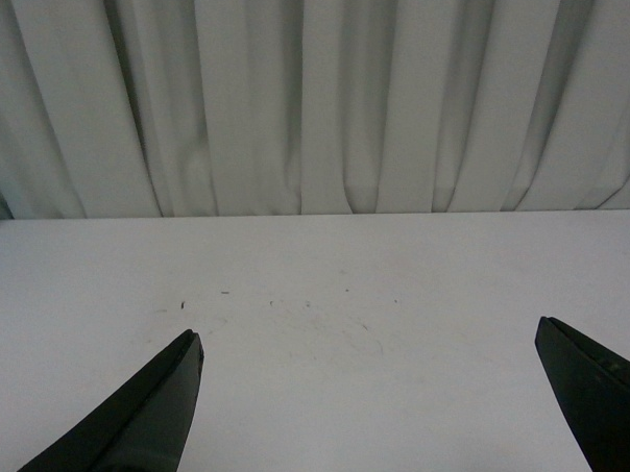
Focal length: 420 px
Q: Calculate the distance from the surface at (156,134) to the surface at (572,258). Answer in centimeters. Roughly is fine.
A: I get 63 cm.
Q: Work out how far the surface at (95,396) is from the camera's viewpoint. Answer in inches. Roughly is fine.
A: The depth is 16 in.
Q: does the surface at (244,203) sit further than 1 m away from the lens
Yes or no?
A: No
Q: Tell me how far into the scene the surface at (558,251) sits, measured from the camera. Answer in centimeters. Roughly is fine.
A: 62 cm, roughly.
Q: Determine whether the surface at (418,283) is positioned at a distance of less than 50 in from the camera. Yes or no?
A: Yes
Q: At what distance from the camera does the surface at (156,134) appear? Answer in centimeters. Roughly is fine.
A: Approximately 59 cm.
